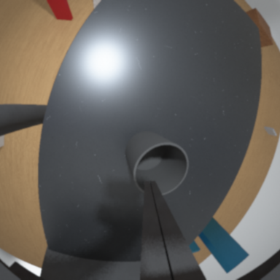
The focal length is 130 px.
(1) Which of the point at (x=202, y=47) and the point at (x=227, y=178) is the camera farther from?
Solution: the point at (x=227, y=178)
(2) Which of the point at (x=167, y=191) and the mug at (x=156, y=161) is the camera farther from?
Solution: the mug at (x=156, y=161)
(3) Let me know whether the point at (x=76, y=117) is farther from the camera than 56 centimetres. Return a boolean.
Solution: false
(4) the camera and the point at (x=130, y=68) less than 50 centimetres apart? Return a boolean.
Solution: true
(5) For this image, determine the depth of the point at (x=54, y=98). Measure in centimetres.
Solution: approximately 20.7 centimetres
